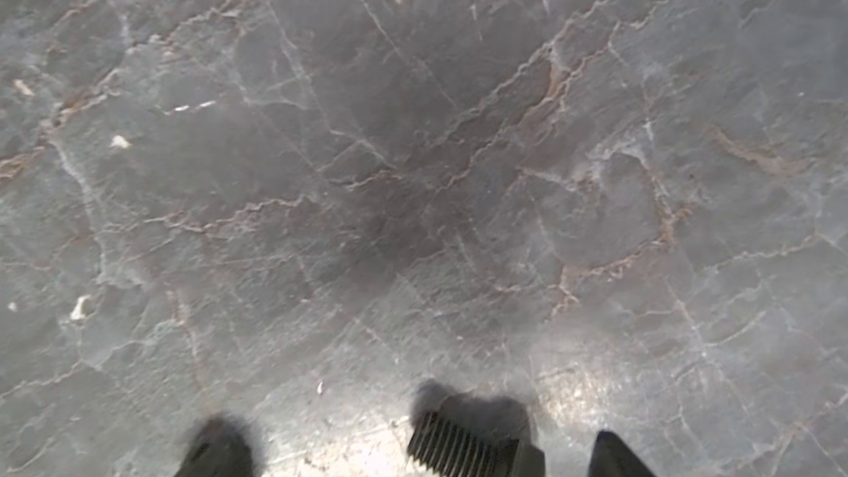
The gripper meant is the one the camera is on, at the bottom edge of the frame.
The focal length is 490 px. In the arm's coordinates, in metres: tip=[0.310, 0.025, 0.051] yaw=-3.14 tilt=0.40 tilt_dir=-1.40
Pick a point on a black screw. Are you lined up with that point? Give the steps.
Black screw: at (476, 469)
Spot straight below the gripper: (424, 370)
Offset right in the image ≈ 0.014 m
Offset up in the image ≈ -0.019 m
Image right, in the arm's axes = (cos(yaw), sin(yaw)) = (cos(-3.14), sin(-3.14)) = (-1.000, -0.002)
Image up, in the arm's axes = (-sin(yaw), cos(yaw)) = (0.002, -1.000)
Move = offset right * image right + offset up * image up = 0.014 * (-1.000, -0.002) + (-0.019) * (0.002, -1.000) = (-0.014, 0.019) m
Target = tip + move = (0.310, 0.025) + (-0.014, 0.019) = (0.296, 0.044) m
Length of the move = sqrt((-0.014)^2 + 0.019^2) = 0.024 m
Lined up (within 0.02 m)? 0.024 >= 0.02, so no
